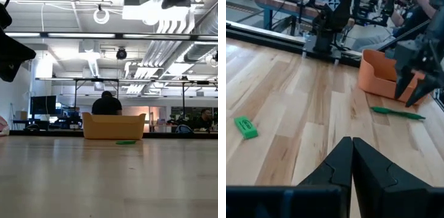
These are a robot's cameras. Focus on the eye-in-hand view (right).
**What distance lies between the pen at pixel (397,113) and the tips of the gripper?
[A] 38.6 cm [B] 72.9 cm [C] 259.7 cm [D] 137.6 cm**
A

